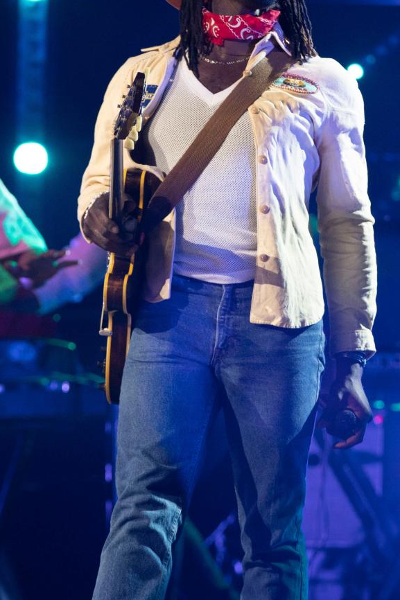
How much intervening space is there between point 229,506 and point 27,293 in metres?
2.00

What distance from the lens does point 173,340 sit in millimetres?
5976

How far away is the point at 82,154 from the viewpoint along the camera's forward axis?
1714 centimetres

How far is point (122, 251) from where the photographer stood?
6.02 meters

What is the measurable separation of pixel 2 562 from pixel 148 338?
561cm

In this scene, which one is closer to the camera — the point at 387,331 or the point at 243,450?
the point at 243,450

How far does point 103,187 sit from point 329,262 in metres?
0.63

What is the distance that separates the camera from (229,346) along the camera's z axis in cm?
605

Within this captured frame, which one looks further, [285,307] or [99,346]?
[99,346]

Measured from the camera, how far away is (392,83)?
653 inches

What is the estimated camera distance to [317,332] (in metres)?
6.28

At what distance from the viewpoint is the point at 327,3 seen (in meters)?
16.8

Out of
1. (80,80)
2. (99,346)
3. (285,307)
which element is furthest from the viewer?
(80,80)

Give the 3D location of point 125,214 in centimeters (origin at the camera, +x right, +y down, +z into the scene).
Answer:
(-16, -18, 597)

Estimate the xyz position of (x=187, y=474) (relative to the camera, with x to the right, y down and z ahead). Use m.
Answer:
(-0.03, 0.37, 5.91)

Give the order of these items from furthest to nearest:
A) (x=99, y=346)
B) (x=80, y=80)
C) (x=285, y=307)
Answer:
(x=80, y=80) > (x=99, y=346) > (x=285, y=307)

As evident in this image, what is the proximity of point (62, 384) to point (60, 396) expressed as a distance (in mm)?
67

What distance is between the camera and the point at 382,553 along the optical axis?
10.9 meters

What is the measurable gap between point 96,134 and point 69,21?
35.2 ft

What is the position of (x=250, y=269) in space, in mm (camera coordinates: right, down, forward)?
(111, -68, 6110)

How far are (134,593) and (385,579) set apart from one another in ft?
16.6

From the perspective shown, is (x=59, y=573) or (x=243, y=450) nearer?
(x=243, y=450)

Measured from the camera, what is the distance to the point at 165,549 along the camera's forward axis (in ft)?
19.0
